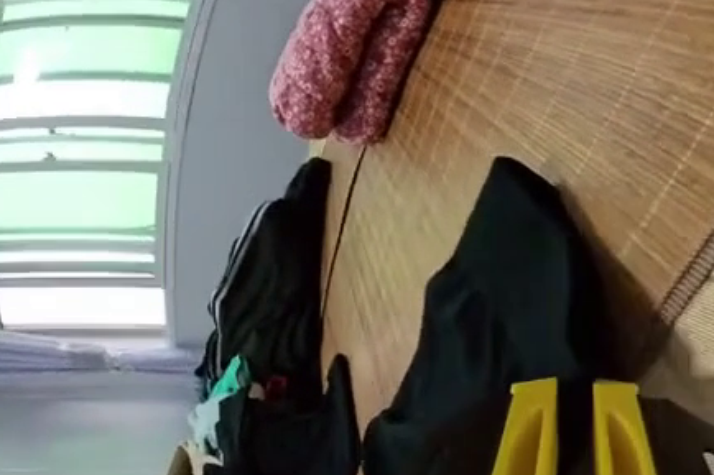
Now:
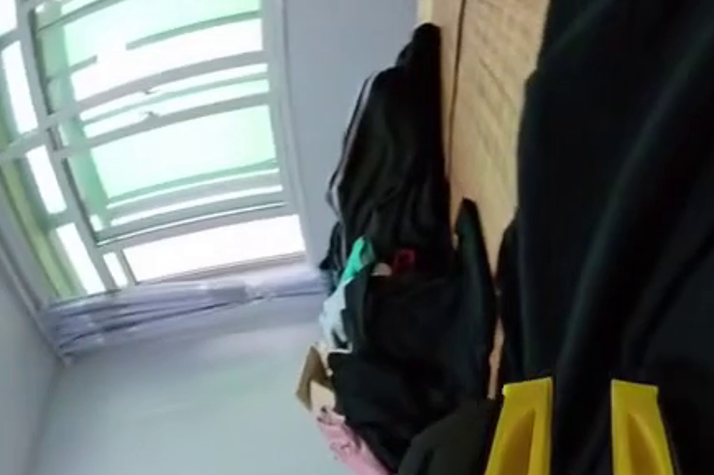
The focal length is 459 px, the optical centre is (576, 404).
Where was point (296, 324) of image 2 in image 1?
[149, 403]
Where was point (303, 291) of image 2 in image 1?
[159, 369]
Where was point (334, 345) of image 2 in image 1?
[206, 453]
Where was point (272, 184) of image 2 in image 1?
[145, 253]
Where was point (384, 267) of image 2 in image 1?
[258, 388]
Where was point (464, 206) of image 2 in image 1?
[337, 359]
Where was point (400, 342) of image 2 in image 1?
[271, 463]
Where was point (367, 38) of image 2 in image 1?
[262, 131]
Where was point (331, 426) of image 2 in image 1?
out of view
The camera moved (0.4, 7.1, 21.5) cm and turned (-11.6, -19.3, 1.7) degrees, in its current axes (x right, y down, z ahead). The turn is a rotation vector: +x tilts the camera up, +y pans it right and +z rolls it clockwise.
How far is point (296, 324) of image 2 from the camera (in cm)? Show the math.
Same point in image 1: (149, 403)
Lens distortion: too large to triangulate
Estimated depth ≈ 299.2 cm
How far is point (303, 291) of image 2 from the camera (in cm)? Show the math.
Same point in image 1: (159, 369)
Lens distortion: too large to triangulate
Estimated depth ≈ 299.8 cm
